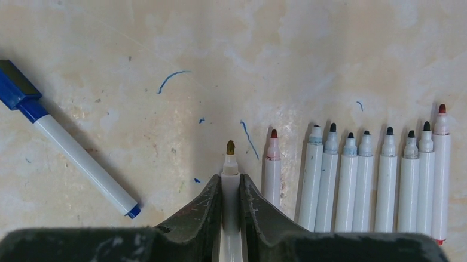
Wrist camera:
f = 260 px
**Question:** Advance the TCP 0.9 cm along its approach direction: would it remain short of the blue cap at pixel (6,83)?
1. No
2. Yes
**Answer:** 2

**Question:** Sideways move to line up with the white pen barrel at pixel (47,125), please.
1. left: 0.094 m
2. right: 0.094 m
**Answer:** 1

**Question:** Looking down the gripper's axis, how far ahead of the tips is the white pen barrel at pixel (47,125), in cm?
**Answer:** 1.2 cm

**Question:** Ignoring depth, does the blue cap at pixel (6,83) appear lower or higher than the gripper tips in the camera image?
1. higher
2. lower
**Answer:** 1

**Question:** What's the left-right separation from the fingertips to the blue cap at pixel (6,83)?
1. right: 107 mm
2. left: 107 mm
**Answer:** 2

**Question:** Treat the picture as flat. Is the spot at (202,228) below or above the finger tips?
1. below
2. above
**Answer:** 1

